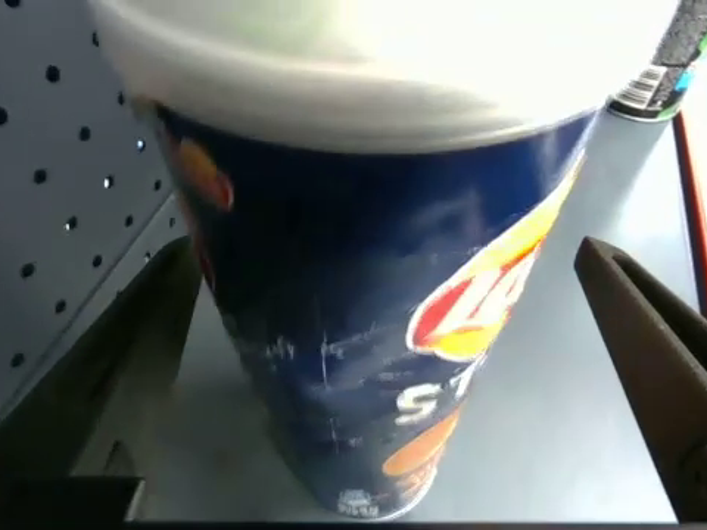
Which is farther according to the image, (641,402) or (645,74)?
(645,74)

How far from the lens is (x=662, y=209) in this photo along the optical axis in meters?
0.318

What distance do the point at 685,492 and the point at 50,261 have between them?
0.216m

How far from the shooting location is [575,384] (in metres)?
0.240

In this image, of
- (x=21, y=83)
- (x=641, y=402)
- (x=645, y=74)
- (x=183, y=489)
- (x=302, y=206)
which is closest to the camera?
(x=302, y=206)

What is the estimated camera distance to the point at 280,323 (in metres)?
0.083

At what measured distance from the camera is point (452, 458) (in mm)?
218

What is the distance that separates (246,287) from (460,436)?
0.583 ft

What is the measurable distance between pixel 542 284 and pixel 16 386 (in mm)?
260

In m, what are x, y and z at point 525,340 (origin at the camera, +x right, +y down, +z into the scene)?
(0.091, 0.041, 0.257)

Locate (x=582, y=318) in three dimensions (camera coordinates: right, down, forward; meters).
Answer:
(0.126, 0.030, 0.264)

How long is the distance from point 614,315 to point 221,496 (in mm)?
178

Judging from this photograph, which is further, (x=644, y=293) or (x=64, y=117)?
(x=64, y=117)

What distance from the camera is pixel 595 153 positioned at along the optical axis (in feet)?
1.165

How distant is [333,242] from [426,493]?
0.593 ft

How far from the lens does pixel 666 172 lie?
341 millimetres

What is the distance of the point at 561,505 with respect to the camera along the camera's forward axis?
0.670 feet

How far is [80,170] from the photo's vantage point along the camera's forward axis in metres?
0.201

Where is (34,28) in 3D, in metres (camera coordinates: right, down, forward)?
(-0.111, -0.082, 0.170)

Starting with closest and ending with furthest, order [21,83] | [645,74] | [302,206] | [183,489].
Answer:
[302,206] < [21,83] < [183,489] < [645,74]

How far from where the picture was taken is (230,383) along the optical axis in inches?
9.61

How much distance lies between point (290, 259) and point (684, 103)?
0.451 meters

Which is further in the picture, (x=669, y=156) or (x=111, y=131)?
(x=669, y=156)
